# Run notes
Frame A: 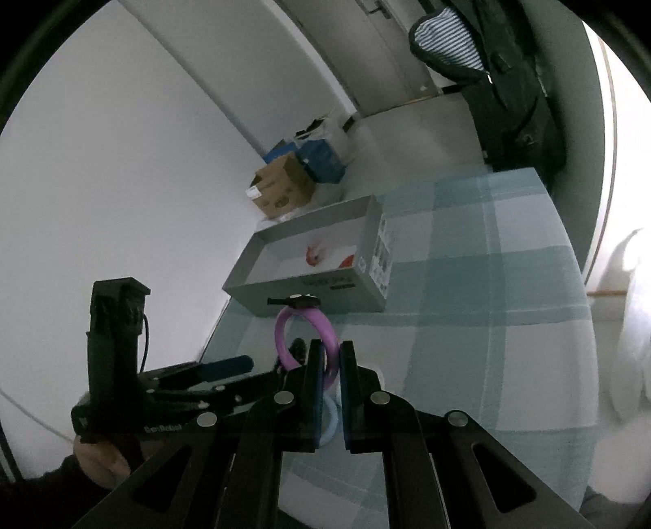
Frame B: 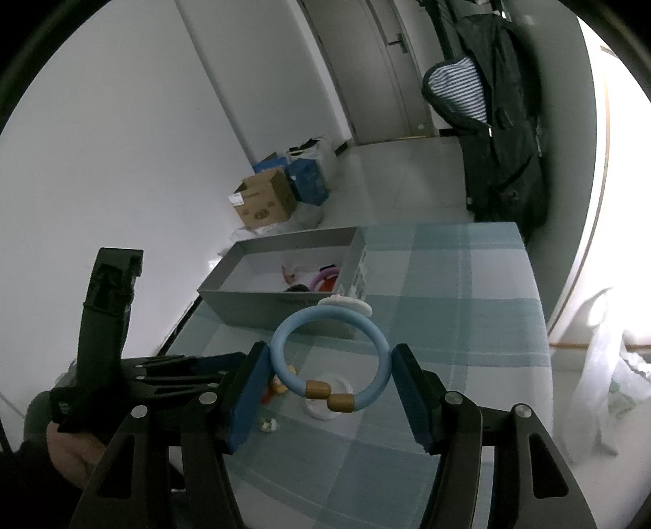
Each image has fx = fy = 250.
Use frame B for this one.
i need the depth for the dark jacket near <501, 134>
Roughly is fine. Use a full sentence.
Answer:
From where the picture was taken, the dark jacket near <501, 134> is about 293 mm away.
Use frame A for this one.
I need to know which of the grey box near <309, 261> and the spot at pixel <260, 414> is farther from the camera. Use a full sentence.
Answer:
Between the grey box near <309, 261> and the spot at pixel <260, 414>, the one lying at greater depth is the grey box near <309, 261>.
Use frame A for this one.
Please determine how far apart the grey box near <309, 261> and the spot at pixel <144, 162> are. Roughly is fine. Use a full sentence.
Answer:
The spot at pixel <144, 162> lies at a distance from the grey box near <309, 261> of about 1027 mm.
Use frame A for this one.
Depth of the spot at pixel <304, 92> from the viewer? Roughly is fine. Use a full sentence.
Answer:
The spot at pixel <304, 92> lies at roughly 1597 mm from the camera.
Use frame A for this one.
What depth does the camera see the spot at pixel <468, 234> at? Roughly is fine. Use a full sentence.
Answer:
The z-distance from the camera to the spot at pixel <468, 234> is 216 mm.
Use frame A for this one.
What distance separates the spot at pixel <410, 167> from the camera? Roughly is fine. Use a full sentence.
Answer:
The spot at pixel <410, 167> lies at roughly 1147 mm from the camera.
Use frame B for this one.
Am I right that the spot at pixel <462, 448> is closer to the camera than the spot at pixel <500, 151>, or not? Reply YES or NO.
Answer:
YES
